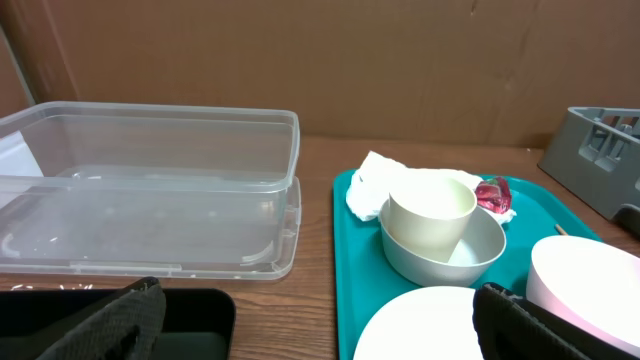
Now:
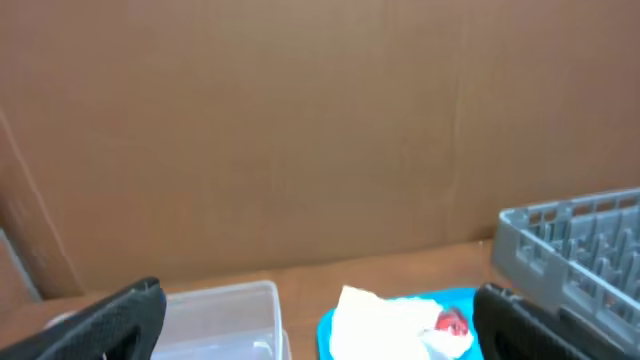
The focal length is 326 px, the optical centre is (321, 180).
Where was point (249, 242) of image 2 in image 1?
[270, 96]
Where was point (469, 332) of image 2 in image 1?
[510, 210]
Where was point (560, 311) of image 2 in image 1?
[623, 210]
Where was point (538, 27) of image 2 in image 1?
out of view
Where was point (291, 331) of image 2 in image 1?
[303, 182]
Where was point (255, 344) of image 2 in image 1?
[262, 182]
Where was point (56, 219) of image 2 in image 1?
[61, 25]
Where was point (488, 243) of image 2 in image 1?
[538, 151]
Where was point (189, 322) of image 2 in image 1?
[193, 145]
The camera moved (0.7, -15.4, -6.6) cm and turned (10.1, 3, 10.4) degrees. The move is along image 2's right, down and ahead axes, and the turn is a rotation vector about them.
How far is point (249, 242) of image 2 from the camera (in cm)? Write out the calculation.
Same point in image 1: (270, 96)
Lens distortion: small
With the camera's turn undone = (270, 96) rotated by (-10.1, -3, -10.4) degrees = (245, 166)
Parallax in y = 166 - 242 = -76 px
Pixels from centre = 166 - 180 = -14 px
Depth = (focal length * move down - pixels from centre * move ahead) / parallax = (326 * (-15.4) - (-14) * (-6.6)) / (-76) = (-5020.4 - 92.4) / (-76) = -5112.8 / (-76) = 67.3 cm
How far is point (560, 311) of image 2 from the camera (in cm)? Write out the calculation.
Same point in image 1: (623, 210)
Lens distortion: small
With the camera's turn undone = (623, 210) rotated by (-10.1, -3, -10.4) degrees = (603, 214)
Parallax in y = 214 - 311 = -97 px
Pixels from centre = 214 - 180 = 34 px
Depth = (focal length * move down - pixels from centre * move ahead) / parallax = (326 * (-15.4) - 34 * (-6.6)) / (-97) = (-5020.4 - (-224.4)) / (-97) = -4796 / (-97) = 49.4 cm
